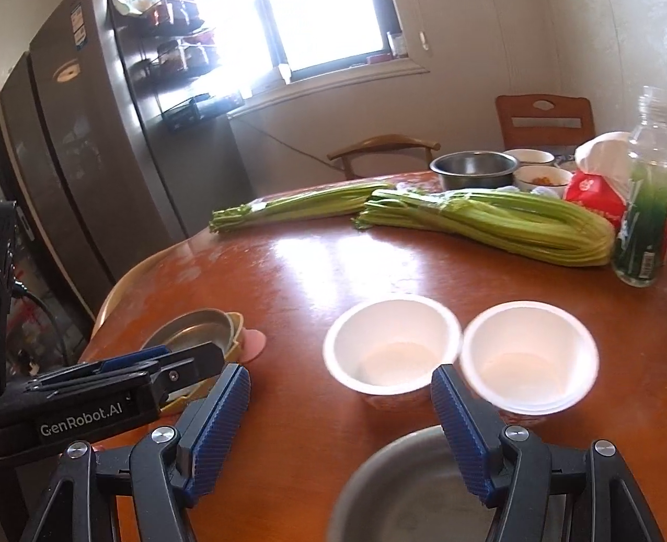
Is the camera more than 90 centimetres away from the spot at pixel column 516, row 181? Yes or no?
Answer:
no
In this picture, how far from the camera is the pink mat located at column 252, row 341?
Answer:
32.6 centimetres
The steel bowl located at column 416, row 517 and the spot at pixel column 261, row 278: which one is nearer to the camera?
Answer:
the steel bowl located at column 416, row 517
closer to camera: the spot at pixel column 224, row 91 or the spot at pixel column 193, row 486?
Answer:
the spot at pixel column 193, row 486
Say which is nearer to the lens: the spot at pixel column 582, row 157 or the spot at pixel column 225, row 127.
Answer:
the spot at pixel column 582, row 157
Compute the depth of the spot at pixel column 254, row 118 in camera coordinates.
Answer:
135.9 centimetres
